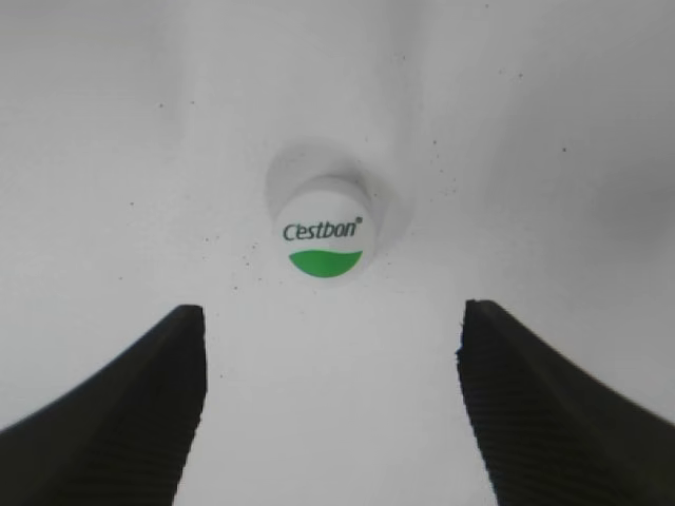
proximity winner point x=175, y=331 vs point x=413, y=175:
point x=175, y=331
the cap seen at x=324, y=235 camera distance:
132 millimetres
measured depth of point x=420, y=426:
161 millimetres
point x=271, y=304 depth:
152 millimetres
